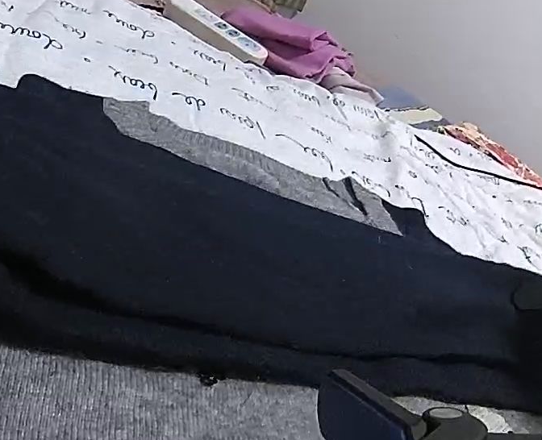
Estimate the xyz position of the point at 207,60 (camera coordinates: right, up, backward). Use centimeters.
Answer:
(-5.4, 14.4, -53.5)

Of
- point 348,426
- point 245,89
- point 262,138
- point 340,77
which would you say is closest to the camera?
point 348,426

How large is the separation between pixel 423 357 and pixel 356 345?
48mm

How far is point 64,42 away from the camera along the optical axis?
0.395 m

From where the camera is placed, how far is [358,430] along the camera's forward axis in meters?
0.122

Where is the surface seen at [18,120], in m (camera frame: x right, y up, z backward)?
(-0.106, 0.044, -0.241)

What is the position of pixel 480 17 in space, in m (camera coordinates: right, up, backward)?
(0.755, 0.685, -1.941)

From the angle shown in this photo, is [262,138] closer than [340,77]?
Yes

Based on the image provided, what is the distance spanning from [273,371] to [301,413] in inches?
0.68

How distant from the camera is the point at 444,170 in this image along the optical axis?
27.44 inches

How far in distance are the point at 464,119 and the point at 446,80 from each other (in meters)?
0.148

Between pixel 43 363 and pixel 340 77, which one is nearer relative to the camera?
pixel 43 363

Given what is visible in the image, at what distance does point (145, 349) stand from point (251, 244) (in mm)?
88

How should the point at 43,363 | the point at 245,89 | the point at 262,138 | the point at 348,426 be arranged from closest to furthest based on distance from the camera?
the point at 348,426 → the point at 43,363 → the point at 262,138 → the point at 245,89

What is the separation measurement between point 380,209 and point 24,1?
1.058 feet

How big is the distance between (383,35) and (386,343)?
2009 mm

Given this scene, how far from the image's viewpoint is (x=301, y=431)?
188mm

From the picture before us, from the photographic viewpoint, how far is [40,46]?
367 mm

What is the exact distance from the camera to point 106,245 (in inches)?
7.44

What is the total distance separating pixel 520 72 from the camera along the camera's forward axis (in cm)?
192.2

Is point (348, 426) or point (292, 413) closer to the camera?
point (348, 426)

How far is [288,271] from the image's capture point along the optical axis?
0.248m

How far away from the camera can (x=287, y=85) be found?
0.653 m
